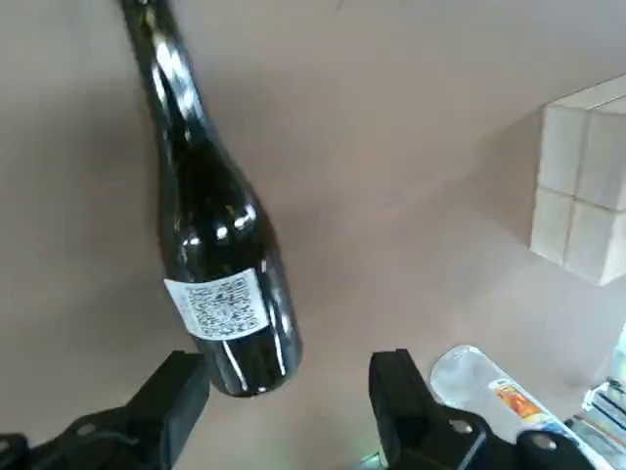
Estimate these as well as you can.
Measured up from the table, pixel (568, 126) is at 31 mm.
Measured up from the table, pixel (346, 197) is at 0 mm.
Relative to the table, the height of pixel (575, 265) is 65 mm.
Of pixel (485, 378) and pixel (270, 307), pixel (485, 378) is lower.
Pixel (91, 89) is 0 mm above the table.
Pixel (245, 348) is 85 mm above the table.
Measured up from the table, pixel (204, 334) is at 76 mm.
